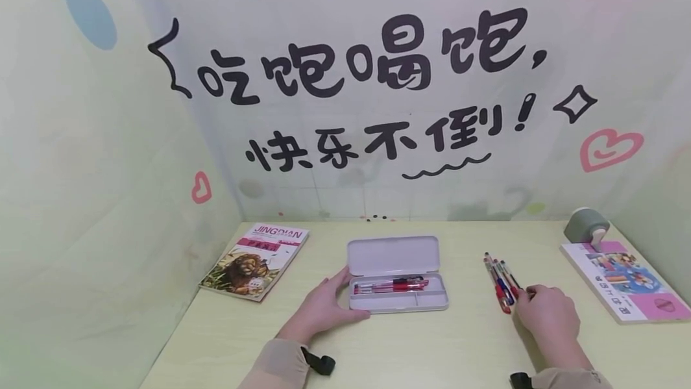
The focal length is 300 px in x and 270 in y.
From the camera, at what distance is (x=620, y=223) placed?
68.6cm

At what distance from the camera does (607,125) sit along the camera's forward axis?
0.56m

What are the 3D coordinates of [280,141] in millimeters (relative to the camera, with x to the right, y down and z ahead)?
(-140, -128, 675)

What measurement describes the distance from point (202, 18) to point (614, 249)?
949 millimetres

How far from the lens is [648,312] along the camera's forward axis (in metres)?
0.50

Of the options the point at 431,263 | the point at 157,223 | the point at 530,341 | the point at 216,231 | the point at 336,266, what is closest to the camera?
the point at 530,341

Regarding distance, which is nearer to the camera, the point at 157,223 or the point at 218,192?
the point at 157,223

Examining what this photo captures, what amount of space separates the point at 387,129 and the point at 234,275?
1.626ft

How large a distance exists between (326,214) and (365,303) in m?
0.31

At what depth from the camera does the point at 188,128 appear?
64.6 cm

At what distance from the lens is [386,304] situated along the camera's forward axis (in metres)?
0.59

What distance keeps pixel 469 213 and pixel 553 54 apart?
16.15 inches

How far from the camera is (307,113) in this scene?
0.62 m

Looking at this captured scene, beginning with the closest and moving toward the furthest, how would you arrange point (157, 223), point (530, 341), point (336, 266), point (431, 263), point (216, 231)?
point (530, 341) < point (157, 223) < point (431, 263) < point (336, 266) < point (216, 231)

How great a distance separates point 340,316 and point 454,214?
41.2 centimetres

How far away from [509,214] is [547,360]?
398 millimetres

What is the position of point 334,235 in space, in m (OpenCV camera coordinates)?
(-0.027, 0.118, 0.774)

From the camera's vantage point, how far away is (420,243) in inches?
25.19

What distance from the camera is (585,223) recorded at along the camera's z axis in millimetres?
626

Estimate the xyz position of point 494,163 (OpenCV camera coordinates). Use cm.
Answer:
(33.2, -7.7, 65.5)

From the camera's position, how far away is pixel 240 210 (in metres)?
0.86

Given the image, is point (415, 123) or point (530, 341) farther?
point (415, 123)

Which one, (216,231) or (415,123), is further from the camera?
(216,231)
